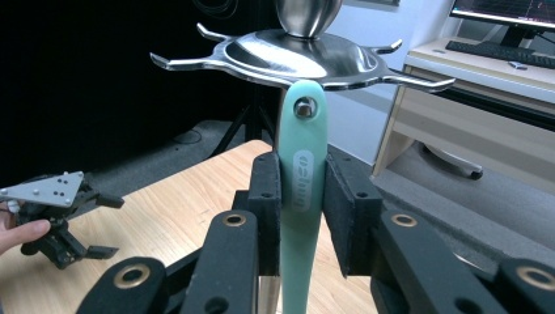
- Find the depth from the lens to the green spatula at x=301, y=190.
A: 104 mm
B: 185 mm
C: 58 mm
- A: 104 mm
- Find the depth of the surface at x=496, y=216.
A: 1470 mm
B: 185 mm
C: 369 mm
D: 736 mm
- A: 1470 mm
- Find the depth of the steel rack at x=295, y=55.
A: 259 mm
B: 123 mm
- B: 123 mm
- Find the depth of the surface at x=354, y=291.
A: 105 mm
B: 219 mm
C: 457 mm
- C: 457 mm
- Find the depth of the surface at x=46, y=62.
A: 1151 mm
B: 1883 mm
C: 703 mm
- A: 1151 mm
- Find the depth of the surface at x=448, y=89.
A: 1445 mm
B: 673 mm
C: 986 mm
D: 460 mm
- C: 986 mm
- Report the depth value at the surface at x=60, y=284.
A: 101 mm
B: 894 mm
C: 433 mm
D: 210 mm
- C: 433 mm
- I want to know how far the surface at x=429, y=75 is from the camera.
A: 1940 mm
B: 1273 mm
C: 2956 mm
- B: 1273 mm
